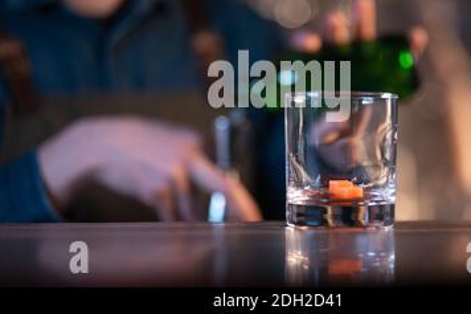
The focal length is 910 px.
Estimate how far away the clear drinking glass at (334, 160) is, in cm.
72.4
